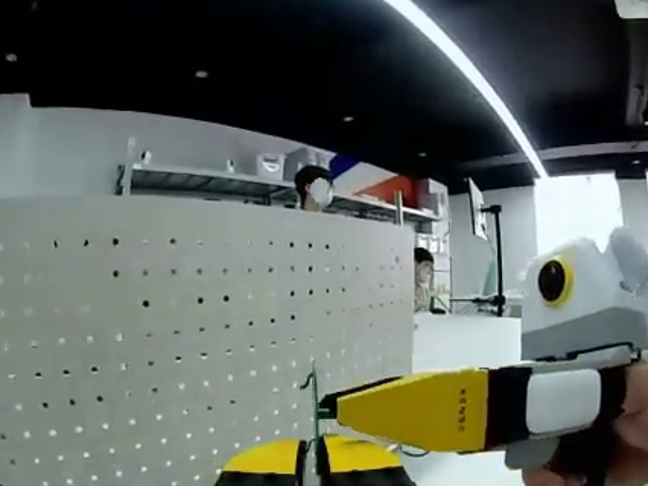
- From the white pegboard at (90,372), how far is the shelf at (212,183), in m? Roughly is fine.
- 2.50 meters
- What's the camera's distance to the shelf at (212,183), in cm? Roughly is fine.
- 250 centimeters
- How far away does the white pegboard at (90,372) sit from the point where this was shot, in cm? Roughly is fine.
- 19 centimeters
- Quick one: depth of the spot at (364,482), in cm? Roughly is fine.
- 6 centimeters
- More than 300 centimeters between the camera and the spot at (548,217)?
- yep
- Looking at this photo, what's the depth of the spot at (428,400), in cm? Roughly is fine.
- 9 centimeters
